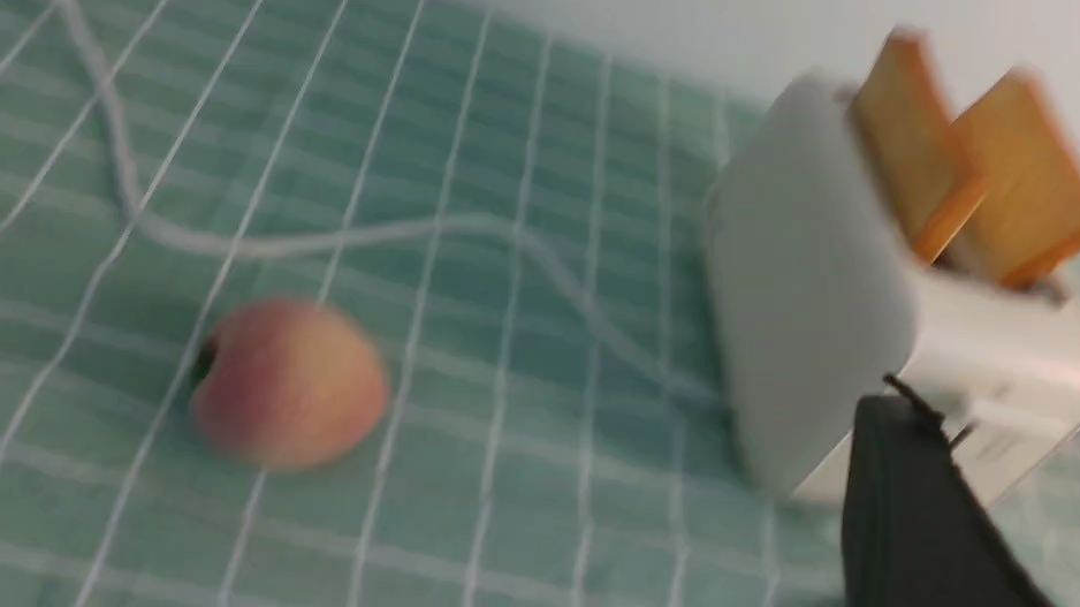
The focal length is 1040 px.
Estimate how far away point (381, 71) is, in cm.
66.5
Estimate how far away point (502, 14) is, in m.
0.781
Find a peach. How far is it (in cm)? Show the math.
Location: (288, 403)
Endpoints: (200, 351), (381, 419)
Size in the image = √((381 − 200)² + (419 − 351)²) = 193 px
True size ≈ 7.8 cm
Distance from the camera = focal length × true size ÷ size in the image = 1040 × 7.8 ÷ 193 = 42.0 cm
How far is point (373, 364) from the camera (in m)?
0.436
